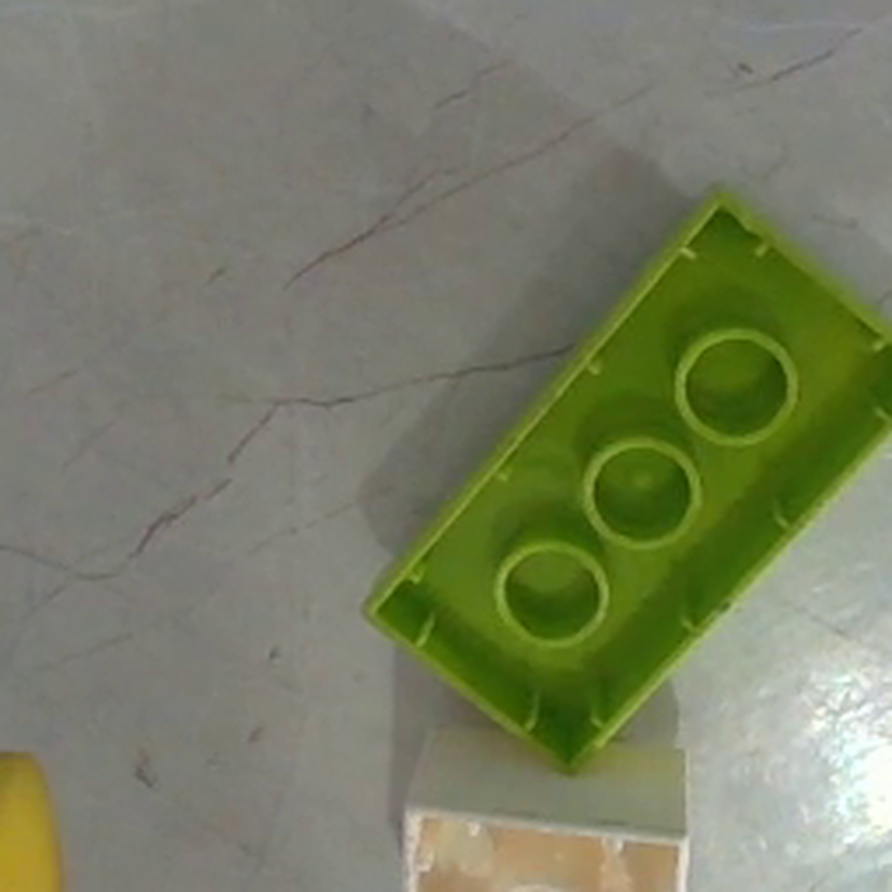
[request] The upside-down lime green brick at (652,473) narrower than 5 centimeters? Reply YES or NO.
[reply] YES
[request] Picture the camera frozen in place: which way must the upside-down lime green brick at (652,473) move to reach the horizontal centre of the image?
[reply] Left
